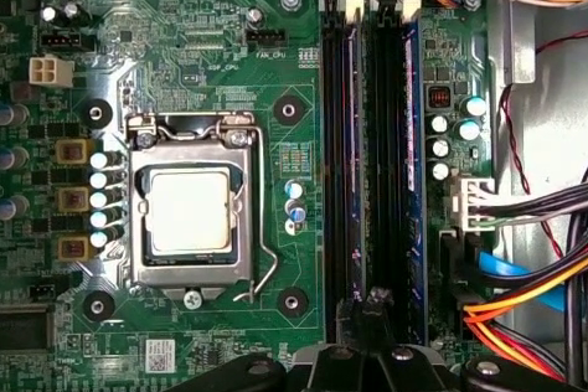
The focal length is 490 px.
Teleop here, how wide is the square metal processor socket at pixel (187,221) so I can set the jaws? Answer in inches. Approximately 1.2 inches
